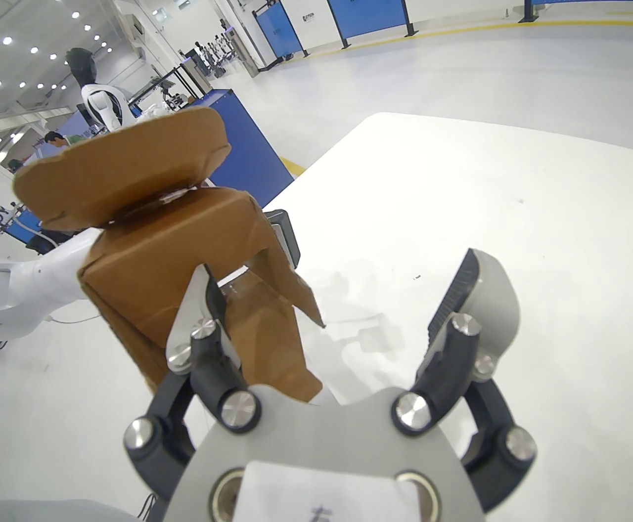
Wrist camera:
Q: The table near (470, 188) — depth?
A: 42.8 centimeters
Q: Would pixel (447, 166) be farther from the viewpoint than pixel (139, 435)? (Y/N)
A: Y
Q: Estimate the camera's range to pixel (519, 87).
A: 155.7 centimeters
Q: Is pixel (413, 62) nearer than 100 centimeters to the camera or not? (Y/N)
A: N
